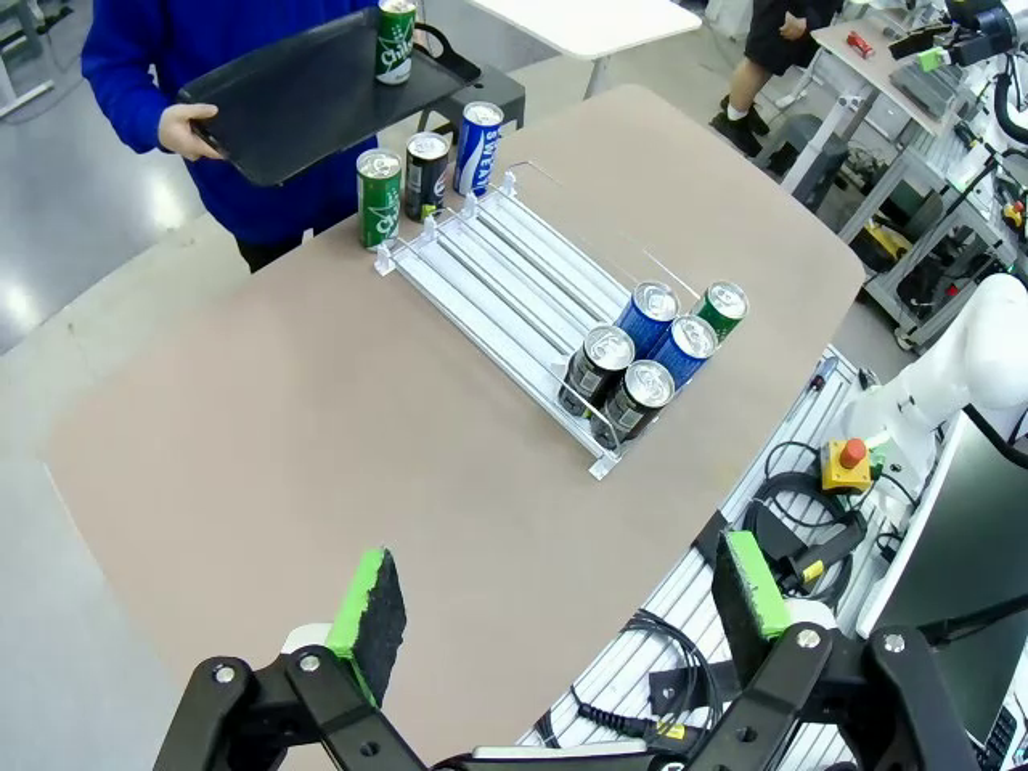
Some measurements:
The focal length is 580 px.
Jaw opening for the green can at (379, 164), in m? Digits only.
0.048
please estimate depth for the tray at (297, 100)
(in m) Digits only.
0.701
Can you tell how far the rack at (516, 281) is from the camera, in m? Digits only.
0.733
